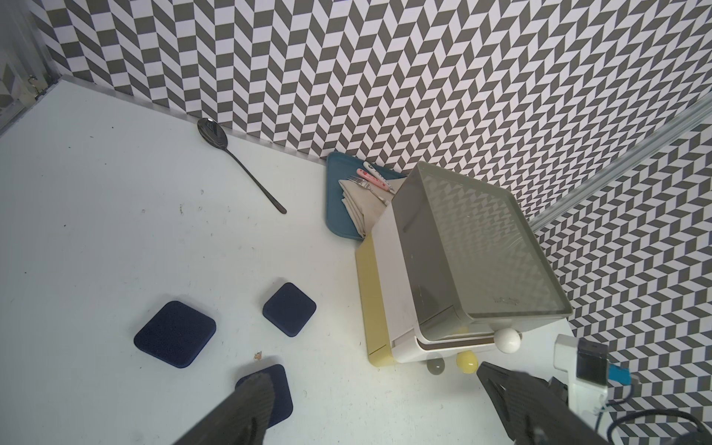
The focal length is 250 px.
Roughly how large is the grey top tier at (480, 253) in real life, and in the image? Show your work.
True size: about 19.8 cm
Opposite edges: (461, 175), (498, 328)
Size in the image = sqrt((498 - 461)^2 + (328 - 175)^2) = 157 px
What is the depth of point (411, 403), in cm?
38.7
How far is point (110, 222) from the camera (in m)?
0.32
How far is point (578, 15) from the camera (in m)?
0.42
